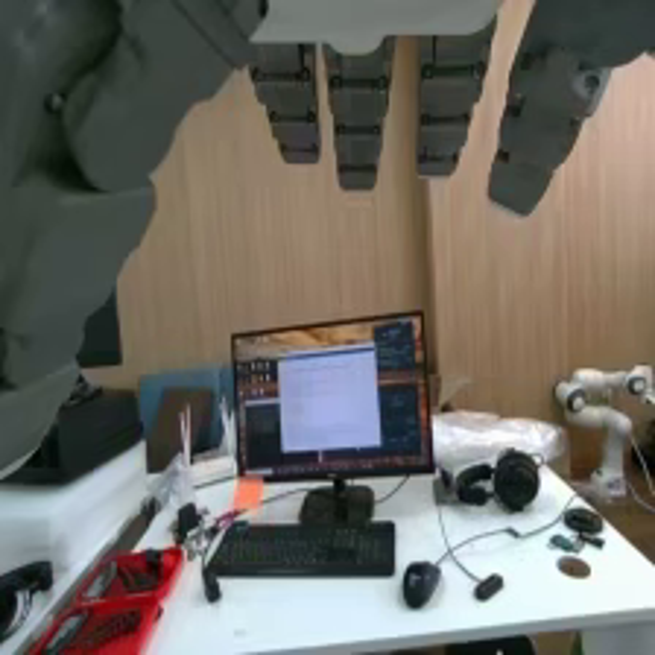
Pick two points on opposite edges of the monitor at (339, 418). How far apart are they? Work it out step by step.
True span ≈ 51.7 cm
Edges: (238, 425), (428, 412)
Span in pixels = √((428 - 238)² + (425 - 412)²) = 190 px
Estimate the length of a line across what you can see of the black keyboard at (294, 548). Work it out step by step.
True span ≈ 41.9 cm
Edges: (220, 548), (393, 548)
Span in pixels = 393 - 220 = 173 px
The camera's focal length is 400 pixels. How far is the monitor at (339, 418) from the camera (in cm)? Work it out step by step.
Distance from the camera = focal length × true span / span in pixels = 400 × 51.7 / 190 = 108.8 cm
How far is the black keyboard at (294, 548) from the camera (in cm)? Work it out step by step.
Distance from the camera = focal length × true span / span in pixels = 400 × 41.9 / 173 = 96.9 cm
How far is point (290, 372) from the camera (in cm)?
110.1
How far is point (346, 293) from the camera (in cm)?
271.7
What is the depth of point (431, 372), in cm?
261.6
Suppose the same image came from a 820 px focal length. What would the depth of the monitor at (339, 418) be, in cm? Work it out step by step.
Distance from the camera = focal length × true span / span in pixels = 820 × 51.7 / 190 = 223.1 cm
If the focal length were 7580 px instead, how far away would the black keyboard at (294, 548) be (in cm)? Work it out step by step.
Distance from the camera = focal length × true span / span in pixels = 7580 × 41.9 / 173 = 1835.8 cm
